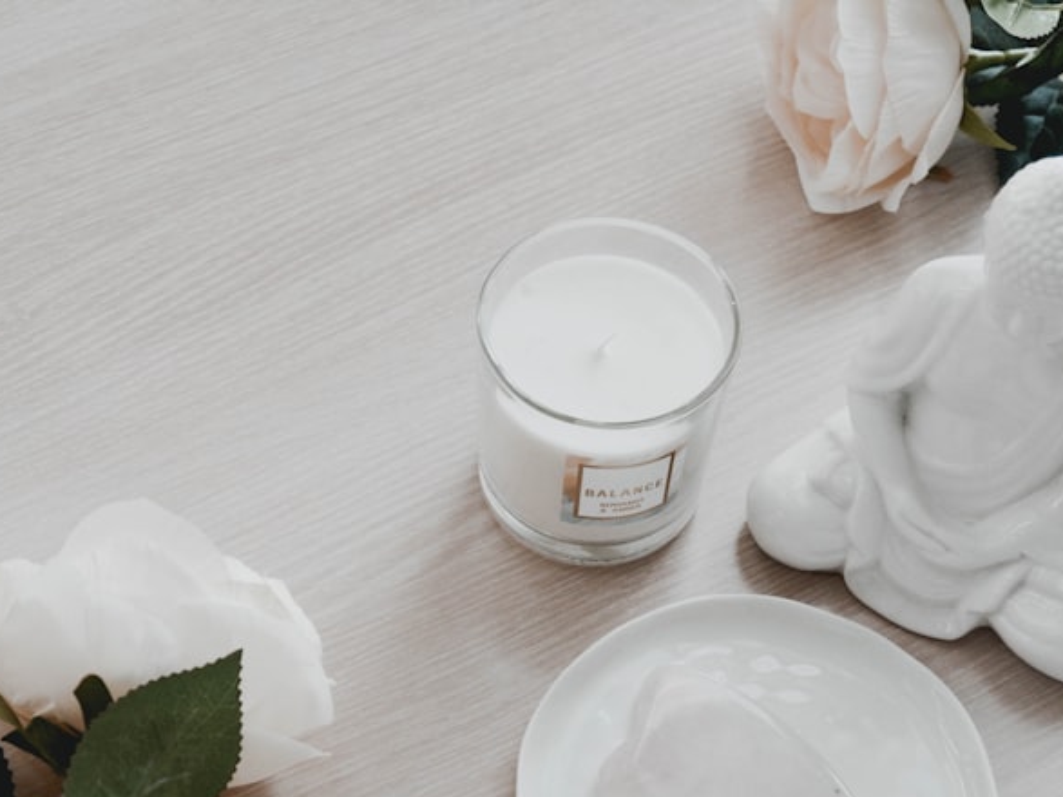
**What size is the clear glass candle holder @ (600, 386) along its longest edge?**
94 millimeters

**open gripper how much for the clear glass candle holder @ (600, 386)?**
64 millimeters

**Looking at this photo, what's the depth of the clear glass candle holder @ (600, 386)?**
707 millimeters

